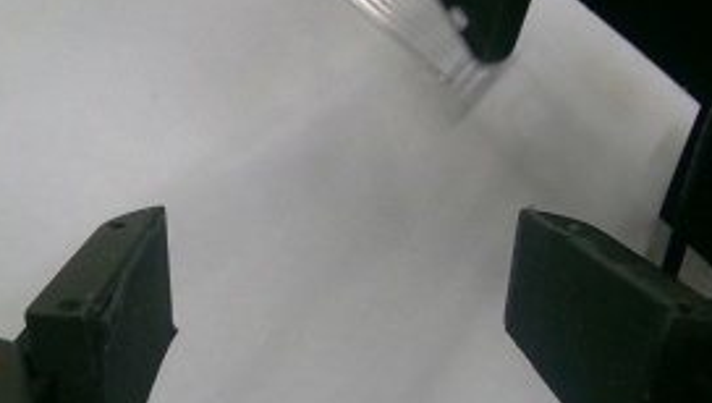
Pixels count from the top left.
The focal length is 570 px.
Q: For this image, determine the depth of point [132, 252].
A: 8 centimetres
Q: For this image, determine the depth of point [184, 53].
A: 28 centimetres
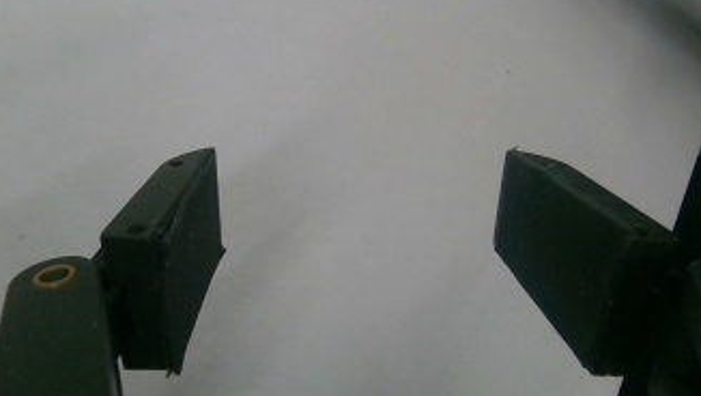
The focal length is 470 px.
Q: For this image, determine the depth of point [512, 334].
A: 19 centimetres
Q: For this image, determine the depth of point [321, 345].
A: 15 centimetres
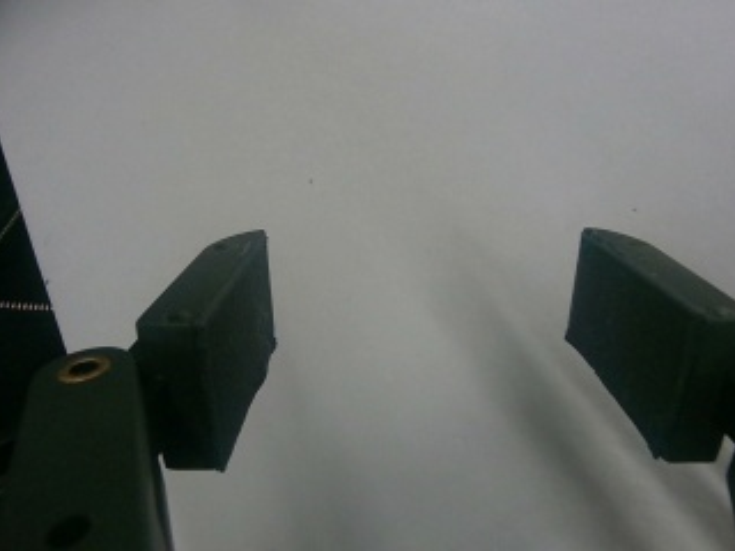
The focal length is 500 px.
Q: For this image, determine the depth of point [97, 421].
A: 6 centimetres
Q: For this image, determine the depth of point [619, 515].
A: 12 centimetres
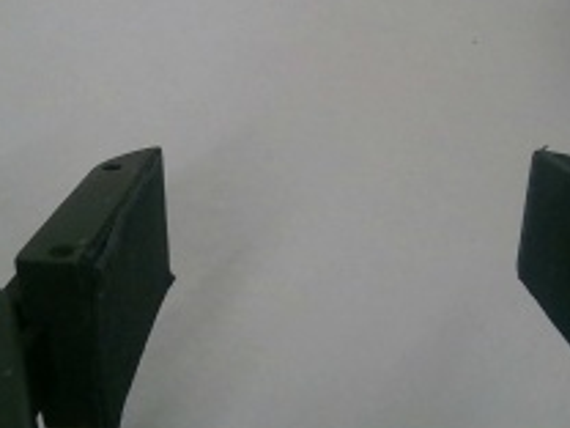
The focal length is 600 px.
Q: For this image, determine the depth of point [376, 374].
A: 17 centimetres
Q: For this image, determine the depth of point [502, 64].
A: 25 centimetres
